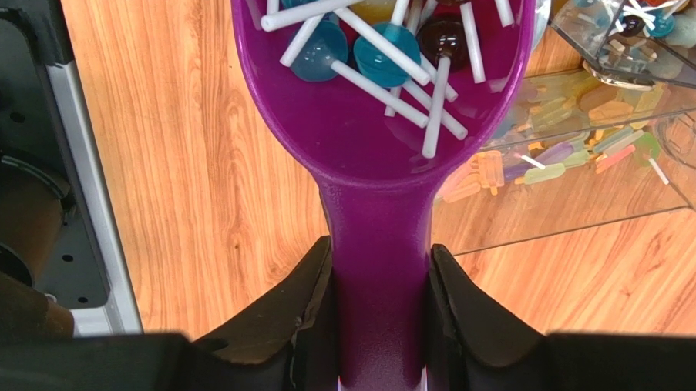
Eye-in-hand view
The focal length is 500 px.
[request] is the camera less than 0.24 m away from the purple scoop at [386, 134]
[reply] Yes
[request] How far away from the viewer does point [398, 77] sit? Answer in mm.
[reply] 102 mm
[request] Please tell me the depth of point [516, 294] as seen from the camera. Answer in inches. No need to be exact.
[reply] 17 in
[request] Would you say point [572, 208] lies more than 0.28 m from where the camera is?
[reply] Yes
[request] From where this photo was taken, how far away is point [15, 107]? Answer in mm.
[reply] 263 mm
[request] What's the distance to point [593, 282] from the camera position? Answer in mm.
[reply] 436 mm
